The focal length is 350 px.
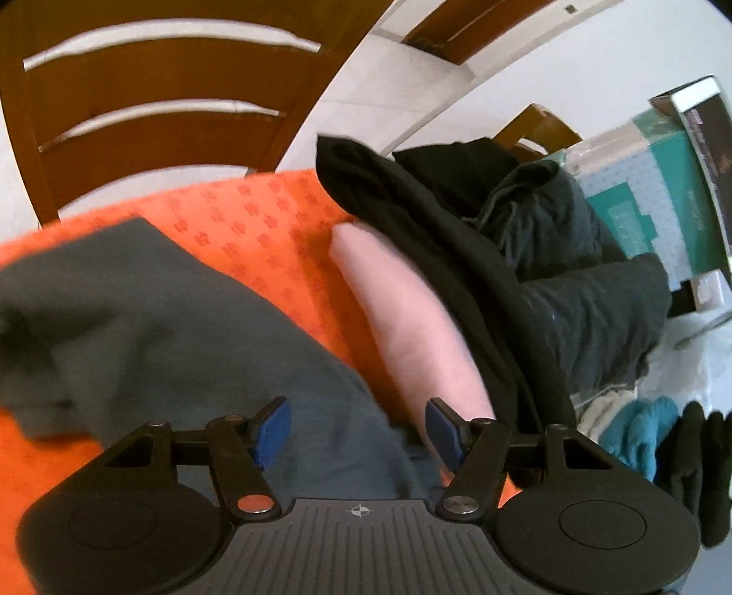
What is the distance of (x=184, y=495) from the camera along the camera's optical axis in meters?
0.055

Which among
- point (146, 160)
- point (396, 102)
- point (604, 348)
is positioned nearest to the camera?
point (604, 348)

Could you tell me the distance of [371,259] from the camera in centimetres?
21.6

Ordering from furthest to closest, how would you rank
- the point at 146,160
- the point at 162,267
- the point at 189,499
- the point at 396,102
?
1. the point at 396,102
2. the point at 146,160
3. the point at 162,267
4. the point at 189,499

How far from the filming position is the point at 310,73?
0.367 metres

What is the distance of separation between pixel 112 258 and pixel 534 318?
0.268 meters

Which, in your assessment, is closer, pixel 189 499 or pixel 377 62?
pixel 189 499

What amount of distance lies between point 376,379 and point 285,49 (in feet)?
1.235

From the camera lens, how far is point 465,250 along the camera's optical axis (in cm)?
20.5

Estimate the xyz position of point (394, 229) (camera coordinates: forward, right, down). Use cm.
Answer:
(21.2, 1.8, -4.2)

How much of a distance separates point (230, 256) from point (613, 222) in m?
0.348

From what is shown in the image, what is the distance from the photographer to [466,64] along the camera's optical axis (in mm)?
2834

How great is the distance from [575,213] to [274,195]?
0.822 ft

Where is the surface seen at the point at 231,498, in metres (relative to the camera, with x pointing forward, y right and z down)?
(0.058, -0.027, 0.040)

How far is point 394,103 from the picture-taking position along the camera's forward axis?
6.206 ft

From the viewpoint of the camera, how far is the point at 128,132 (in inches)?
12.24

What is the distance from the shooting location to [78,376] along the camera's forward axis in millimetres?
138

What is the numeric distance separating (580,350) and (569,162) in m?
0.205

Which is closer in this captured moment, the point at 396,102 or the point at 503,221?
the point at 503,221

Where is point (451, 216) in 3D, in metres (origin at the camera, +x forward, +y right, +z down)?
(0.218, 0.055, -0.053)

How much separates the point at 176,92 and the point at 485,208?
14.15 inches

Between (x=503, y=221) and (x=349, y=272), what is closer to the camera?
(x=349, y=272)

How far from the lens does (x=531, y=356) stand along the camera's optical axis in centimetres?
20.8
